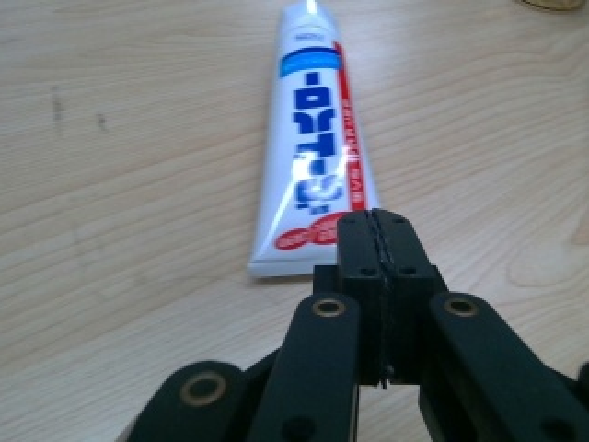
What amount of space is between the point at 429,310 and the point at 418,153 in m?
0.157

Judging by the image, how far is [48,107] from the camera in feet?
0.749

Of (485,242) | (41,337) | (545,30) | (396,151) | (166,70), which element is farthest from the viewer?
(545,30)

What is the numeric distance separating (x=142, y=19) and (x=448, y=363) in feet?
0.970

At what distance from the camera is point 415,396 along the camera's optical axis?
0.472 ft

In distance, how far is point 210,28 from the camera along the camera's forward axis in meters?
0.272

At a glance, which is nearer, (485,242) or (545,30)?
(485,242)

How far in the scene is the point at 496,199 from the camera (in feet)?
0.636

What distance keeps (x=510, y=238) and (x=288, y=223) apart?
0.349 feet

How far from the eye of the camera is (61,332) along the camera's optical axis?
0.160 meters

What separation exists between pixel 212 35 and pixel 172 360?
209 mm

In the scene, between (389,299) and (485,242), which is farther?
(485,242)

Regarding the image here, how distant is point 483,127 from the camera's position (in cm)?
22.2

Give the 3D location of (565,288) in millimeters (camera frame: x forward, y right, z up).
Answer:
(167, 120, -30)

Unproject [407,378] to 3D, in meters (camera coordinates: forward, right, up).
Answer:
(0.076, 0.022, -0.031)

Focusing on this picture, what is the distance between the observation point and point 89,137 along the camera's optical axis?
216mm

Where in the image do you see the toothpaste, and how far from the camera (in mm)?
(315, 139), 180 mm

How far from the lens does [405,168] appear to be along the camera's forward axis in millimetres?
205
